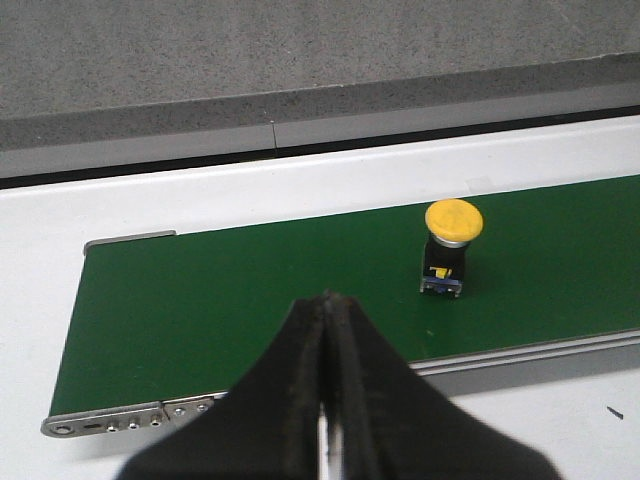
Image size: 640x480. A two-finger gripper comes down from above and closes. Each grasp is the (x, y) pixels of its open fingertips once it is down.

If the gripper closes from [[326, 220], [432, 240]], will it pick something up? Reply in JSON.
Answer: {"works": false, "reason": "finger_hits_object"}

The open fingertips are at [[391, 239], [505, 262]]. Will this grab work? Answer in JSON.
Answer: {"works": true}

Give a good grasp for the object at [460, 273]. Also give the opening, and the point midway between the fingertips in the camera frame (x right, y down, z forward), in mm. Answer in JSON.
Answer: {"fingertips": [[407, 234], [491, 254]], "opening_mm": 60, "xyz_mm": [92, 19, 353]}

